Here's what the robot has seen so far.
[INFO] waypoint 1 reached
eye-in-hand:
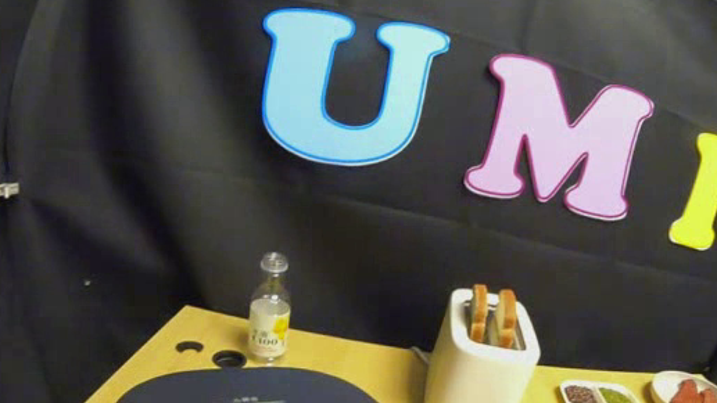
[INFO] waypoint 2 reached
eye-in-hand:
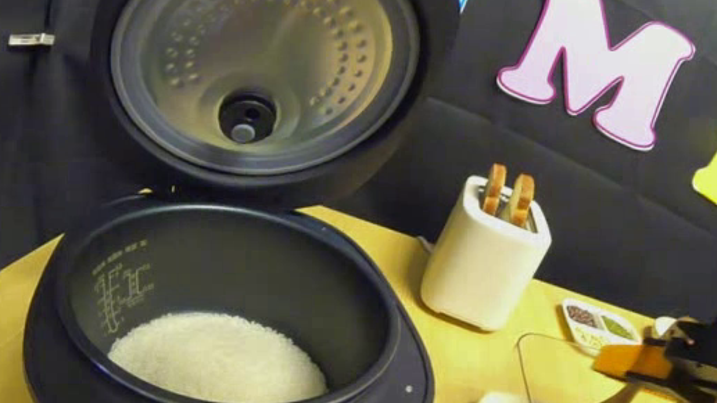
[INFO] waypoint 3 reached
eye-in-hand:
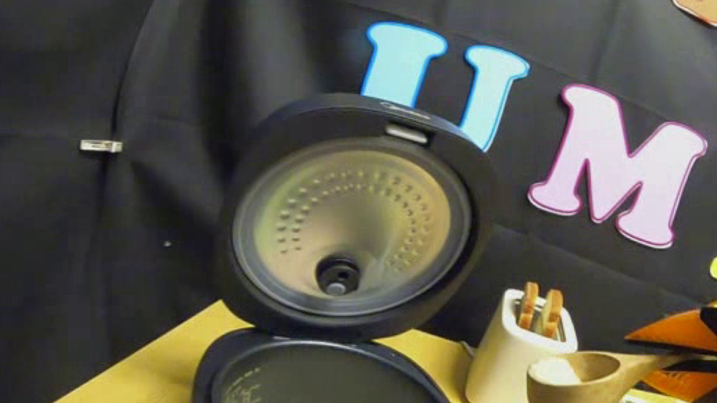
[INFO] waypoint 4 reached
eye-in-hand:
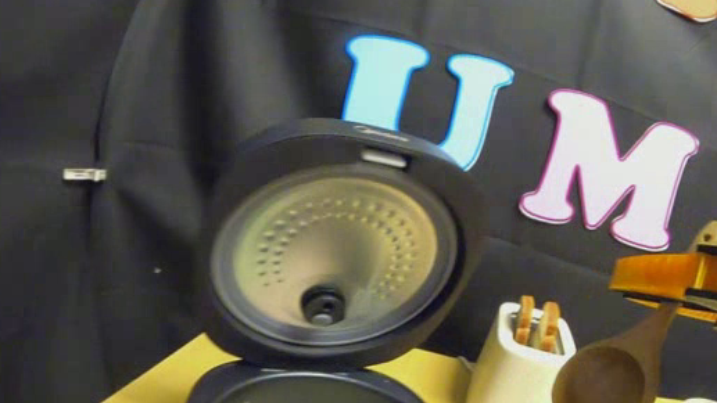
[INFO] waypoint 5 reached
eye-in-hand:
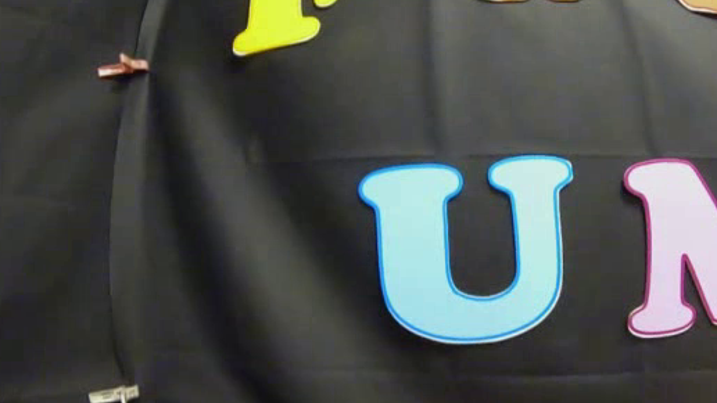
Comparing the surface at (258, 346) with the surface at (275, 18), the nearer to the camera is the surface at (258, 346).
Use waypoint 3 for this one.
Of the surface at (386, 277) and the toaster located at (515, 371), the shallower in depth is the surface at (386, 277).
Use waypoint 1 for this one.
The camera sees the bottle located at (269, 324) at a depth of 64.7 cm.
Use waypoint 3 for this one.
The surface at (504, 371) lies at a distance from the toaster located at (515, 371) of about 1.7 cm.
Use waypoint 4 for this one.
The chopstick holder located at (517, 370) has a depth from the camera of 54.4 cm.
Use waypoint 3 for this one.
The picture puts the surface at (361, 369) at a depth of 41.2 cm.
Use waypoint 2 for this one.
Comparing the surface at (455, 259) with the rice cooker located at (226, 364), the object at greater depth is the surface at (455, 259).
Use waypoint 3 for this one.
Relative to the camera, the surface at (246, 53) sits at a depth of 88.3 cm.
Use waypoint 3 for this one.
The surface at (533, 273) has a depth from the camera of 85.6 cm.
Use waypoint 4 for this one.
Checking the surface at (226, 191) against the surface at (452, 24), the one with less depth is the surface at (226, 191).
